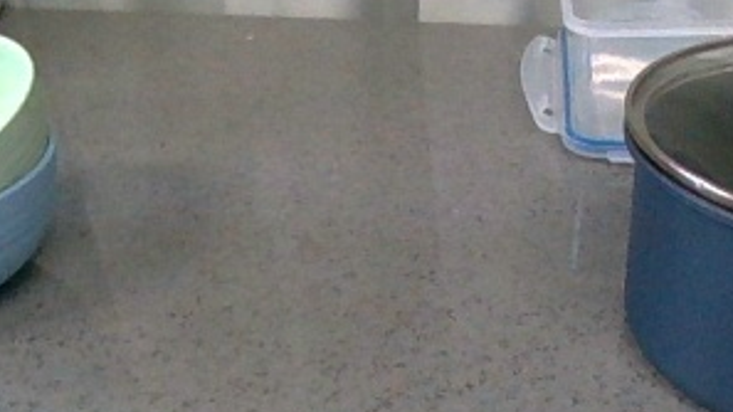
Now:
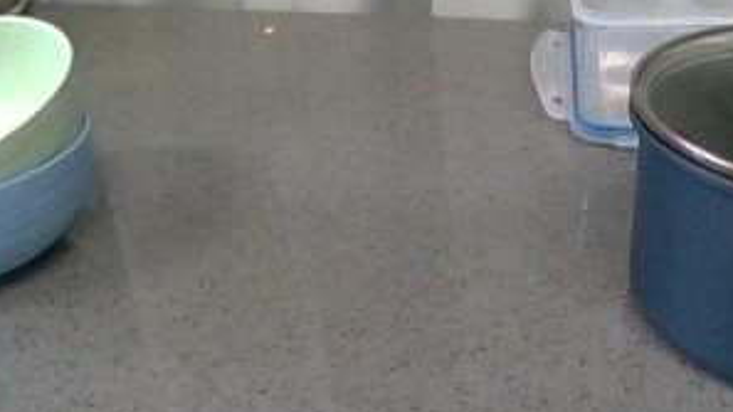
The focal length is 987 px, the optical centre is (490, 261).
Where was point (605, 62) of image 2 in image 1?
[599, 75]
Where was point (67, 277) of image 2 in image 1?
[31, 308]
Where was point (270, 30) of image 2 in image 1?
[250, 37]
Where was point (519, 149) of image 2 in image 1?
[508, 164]
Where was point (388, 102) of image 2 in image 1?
[372, 114]
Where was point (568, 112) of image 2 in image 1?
[560, 124]
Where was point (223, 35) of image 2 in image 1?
[202, 42]
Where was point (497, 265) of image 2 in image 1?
[485, 292]
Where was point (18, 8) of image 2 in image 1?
out of view
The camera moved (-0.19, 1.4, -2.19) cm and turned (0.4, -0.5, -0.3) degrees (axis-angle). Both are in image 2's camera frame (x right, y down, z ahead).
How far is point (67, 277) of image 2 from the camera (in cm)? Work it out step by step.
Match in image 1: (31, 308)
Lens distortion: small
Without the rotation = (31, 308) rotated by (-0.4, 0.5, 0.3) degrees = (41, 312)
Shift in y = 312 - 277 = 35 px
Pixels from centre = 312 - 261 = 51 px
Depth = (focal length × move down - pixels from centre × move ahead) / shift = (987 × 1.4 - 51 × (-2.19)) / 35 = (1381.8 - (-111.69)) / 35 = 1493.49 / 35 = 42.7 cm
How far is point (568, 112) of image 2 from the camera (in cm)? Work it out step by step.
Match in image 1: (560, 124)
Lens distortion: small
Without the rotation = (560, 124) rotated by (-0.4, 0.5, 0.3) degrees = (569, 131)
Shift in y = 131 - 112 = 19 px
Pixels from centre = 131 - 261 = -130 px
Depth = (focal length × move down - pixels from centre × move ahead) / shift = (987 × 1.4 - (-130) × (-2.19)) / 19 = (1381.8 - 284.7) / 19 = 1097.1 / 19 = 57.7 cm
